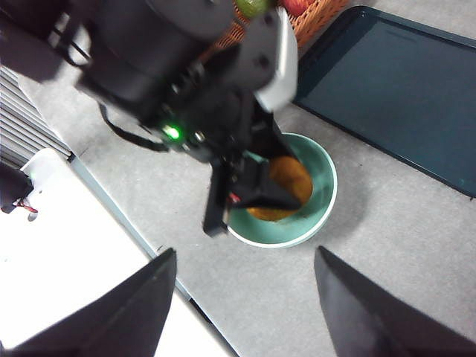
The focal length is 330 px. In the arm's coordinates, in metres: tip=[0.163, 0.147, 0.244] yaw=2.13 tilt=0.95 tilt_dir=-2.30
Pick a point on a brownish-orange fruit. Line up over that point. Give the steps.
Brownish-orange fruit: pixel (288, 181)
Spot straight below the gripper: (331, 326)
Error right in the picture ≈ -0.012 m
Error up in the picture ≈ 0.110 m
Picture right, in the arm's axes = (cos(yaw), sin(yaw)) = (cos(2.13), sin(2.13)) = (-0.531, 0.848)
Picture up, in the arm's axes = (-sin(yaw), cos(yaw)) = (-0.848, -0.531)
Move = error right * picture right + error up * picture up = -0.012 * (-0.531, 0.848) + 0.110 * (-0.848, -0.531) = (-0.087, -0.069) m
Goal = tip + move = (0.163, 0.147) + (-0.087, -0.069) = (0.076, 0.078) m
Distance to move = sqrt((-0.087)^2 + (-0.069)^2) = 0.111 m
Already lined up (within 0.02 m)? 0.111 >= 0.02, so no
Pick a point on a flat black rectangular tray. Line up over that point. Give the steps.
Flat black rectangular tray: pixel (401, 81)
Spot straight below the gripper: (331, 326)
Error right in the picture ≈ 0.112 m
Error up in the picture ≈ 0.252 m
Picture right, in the arm's axes = (cos(yaw), sin(yaw)) = (cos(2.13), sin(2.13)) = (-0.531, 0.848)
Picture up, in the arm's axes = (-sin(yaw), cos(yaw)) = (-0.848, -0.531)
Move = error right * picture right + error up * picture up = 0.112 * (-0.531, 0.848) + 0.252 * (-0.848, -0.531) = (-0.273, -0.039) m
Goal = tip + move = (0.163, 0.147) + (-0.273, -0.039) = (-0.110, 0.108) m
Distance to move = sqrt((-0.273)^2 + (-0.039)^2) = 0.276 m
Already lined up (within 0.02 m)? 0.276 >= 0.02, so no
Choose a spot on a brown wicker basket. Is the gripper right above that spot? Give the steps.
Brown wicker basket: pixel (317, 19)
Spot straight below the gripper: (331, 326)
Error right in the picture ≈ 0.032 m, ignoring height (the point only appears left of the landing spot because of the viewpoint)
Error up in the picture ≈ 0.346 m
Picture right, in the arm's axes = (cos(yaw), sin(yaw)) = (cos(2.13), sin(2.13)) = (-0.531, 0.848)
Picture up, in the arm's axes = (-sin(yaw), cos(yaw)) = (-0.848, -0.531)
Move = error right * picture right + error up * picture up = 0.032 * (-0.531, 0.848) + 0.346 * (-0.848, -0.531) = (-0.310, -0.157) m
Goal = tip + move = (0.163, 0.147) + (-0.310, -0.157) = (-0.147, -0.010) m
Distance to move = sqrt((-0.310)^2 + (-0.157)^2) = 0.347 m
Lined up (within 0.02 m)? 0.347 >= 0.02, so no
